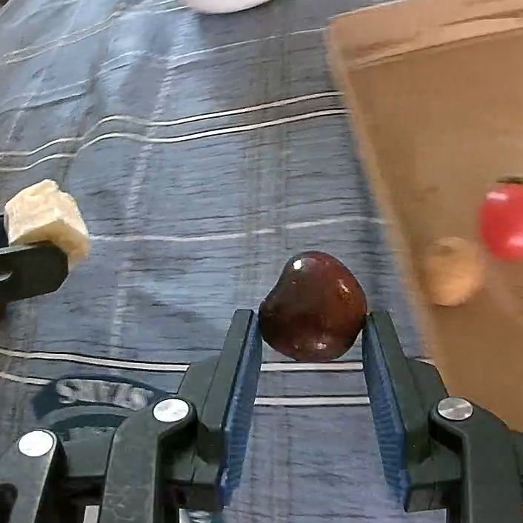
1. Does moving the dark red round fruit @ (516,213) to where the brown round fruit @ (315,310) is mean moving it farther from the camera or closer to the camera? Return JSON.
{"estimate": "closer"}
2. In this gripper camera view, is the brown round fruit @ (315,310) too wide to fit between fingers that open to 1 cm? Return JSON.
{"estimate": true}
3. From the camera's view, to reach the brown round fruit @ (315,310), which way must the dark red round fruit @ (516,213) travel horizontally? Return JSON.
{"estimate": "left"}
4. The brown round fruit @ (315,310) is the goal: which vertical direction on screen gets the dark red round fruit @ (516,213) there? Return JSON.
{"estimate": "down"}
